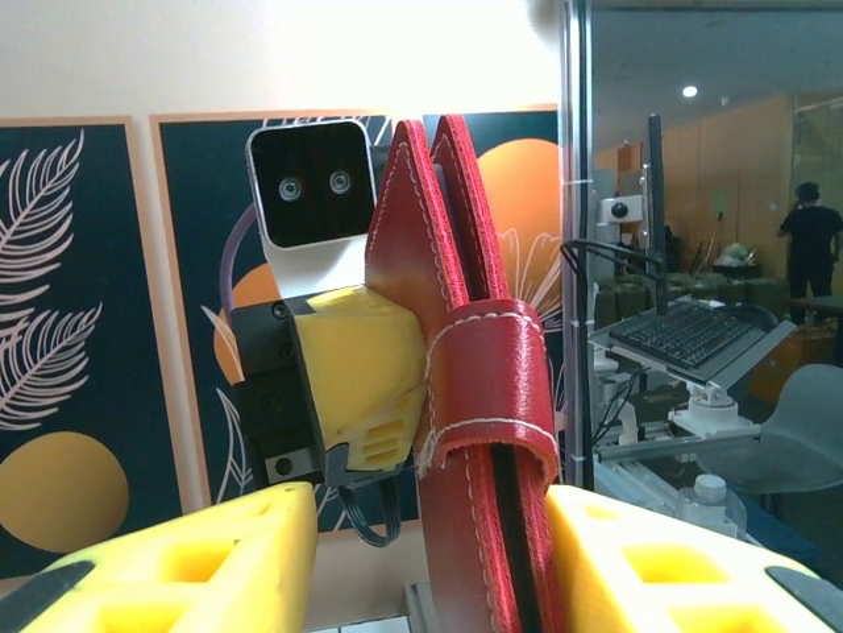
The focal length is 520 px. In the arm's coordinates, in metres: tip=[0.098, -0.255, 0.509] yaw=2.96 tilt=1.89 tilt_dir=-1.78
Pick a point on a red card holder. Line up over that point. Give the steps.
Red card holder: pixel (484, 449)
Spot straight below the gripper: (426, 509)
Gap right in the image: about 0.010 m
Gap up in the image: about -0.007 m (as if seen from straight overhead; perspective puts the point's pixel above the landing spot)
Image right, in the arm's axes = (cos(yaw), sin(yaw)) = (cos(2.96), sin(2.96)) = (-0.984, 0.181)
Image up, in the arm's axes = (-sin(yaw), cos(yaw)) = (-0.181, -0.984)
Move = gap right * image right + gap up * image up = 0.010 * (-0.984, 0.181) + (-0.007) * (-0.181, -0.984) = (-0.009, 0.009) m
Target = tip + move = (0.098, -0.255) + (-0.009, 0.009) = (0.089, -0.246) m
Length of the move = sqrt((-0.009)^2 + 0.009^2) = 0.013 m
Lined up before moving (within 0.02 m)? 0.013 < 0.02, so yes
